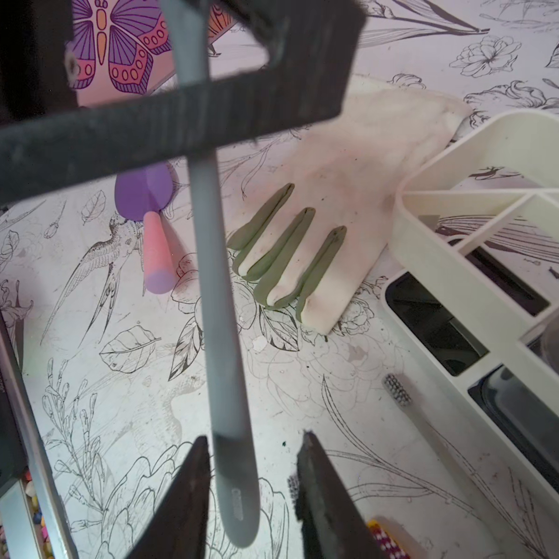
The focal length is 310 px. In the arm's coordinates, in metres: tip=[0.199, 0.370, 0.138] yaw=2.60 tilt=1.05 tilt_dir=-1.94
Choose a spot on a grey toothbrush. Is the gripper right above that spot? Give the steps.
Grey toothbrush: pixel (492, 519)
Where the gripper would land: (255, 453)
Error right in the image ≈ 0.093 m
Error up in the image ≈ -0.019 m
Image right, in the arm's axes = (cos(yaw), sin(yaw)) = (cos(2.60), sin(2.60)) = (-0.857, 0.516)
Image up, in the arm's axes = (-sin(yaw), cos(yaw)) = (-0.516, -0.857)
Move = error right × image right + error up × image up = 0.093 × (-0.857, 0.516) + (-0.019) × (-0.516, -0.857) = (-0.070, 0.064) m
New position = tip + move = (0.199, 0.370) + (-0.070, 0.064) = (0.129, 0.434) m
Distance to move = √((-0.070)² + 0.064²) = 0.095 m
Lined up (within 0.02 m)? 0.095 ≥ 0.02, so no
